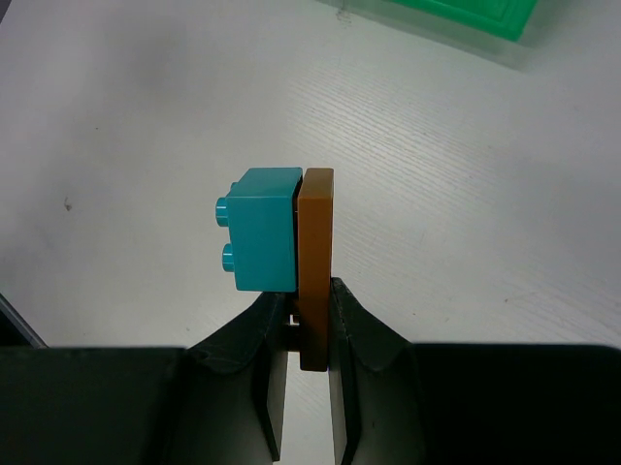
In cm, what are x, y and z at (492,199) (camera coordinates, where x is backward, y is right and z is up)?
(-27.0, 13.1, 2.3)

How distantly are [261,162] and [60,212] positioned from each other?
0.846 ft

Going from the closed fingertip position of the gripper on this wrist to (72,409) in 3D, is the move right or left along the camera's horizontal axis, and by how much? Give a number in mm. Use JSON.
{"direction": "left", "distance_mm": 19}

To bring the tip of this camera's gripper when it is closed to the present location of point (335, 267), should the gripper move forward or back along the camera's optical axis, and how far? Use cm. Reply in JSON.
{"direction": "forward", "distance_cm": 15.6}

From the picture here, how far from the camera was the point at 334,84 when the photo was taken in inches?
12.86

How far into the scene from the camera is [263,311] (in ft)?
0.342

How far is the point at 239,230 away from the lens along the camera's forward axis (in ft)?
0.366

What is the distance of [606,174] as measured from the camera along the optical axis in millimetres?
247

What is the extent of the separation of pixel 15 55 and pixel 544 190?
2.081 feet

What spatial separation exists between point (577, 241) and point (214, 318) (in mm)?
284

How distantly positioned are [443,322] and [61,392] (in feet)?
0.889

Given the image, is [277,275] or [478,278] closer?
[277,275]

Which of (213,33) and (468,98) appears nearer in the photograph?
(468,98)

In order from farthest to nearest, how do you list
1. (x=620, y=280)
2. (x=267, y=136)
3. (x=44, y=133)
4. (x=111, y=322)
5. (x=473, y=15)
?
(x=44, y=133) → (x=111, y=322) → (x=267, y=136) → (x=473, y=15) → (x=620, y=280)

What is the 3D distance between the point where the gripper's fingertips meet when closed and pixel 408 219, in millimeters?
162

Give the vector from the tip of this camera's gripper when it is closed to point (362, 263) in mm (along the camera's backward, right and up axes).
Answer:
(-148, 43, -4)

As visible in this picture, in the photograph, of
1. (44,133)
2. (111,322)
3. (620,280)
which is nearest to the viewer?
(620,280)

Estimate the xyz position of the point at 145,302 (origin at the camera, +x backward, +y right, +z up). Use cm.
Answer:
(-36.9, -15.7, -7.0)

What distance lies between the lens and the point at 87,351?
0.035 m

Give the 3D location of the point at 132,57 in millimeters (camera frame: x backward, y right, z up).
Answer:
(-420, -194, 193)

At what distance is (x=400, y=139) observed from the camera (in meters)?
0.300

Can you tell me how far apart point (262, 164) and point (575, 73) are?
24.5cm

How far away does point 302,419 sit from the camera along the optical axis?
298mm

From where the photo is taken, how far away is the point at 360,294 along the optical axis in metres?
0.295

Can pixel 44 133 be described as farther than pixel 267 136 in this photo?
Yes

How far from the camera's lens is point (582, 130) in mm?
255

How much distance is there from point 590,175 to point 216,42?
1.124 ft
